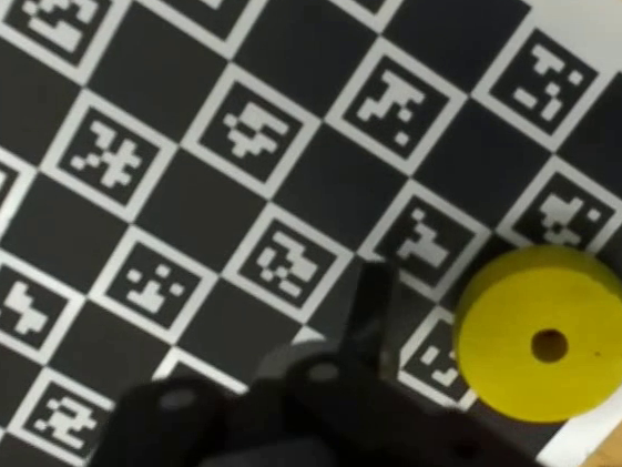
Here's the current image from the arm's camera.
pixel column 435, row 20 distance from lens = 144 millimeters
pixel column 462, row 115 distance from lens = 150 millimeters
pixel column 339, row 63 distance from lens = 151 millimeters
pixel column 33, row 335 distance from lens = 187 millimeters
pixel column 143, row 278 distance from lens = 177 millimeters
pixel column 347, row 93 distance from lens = 153 millimeters
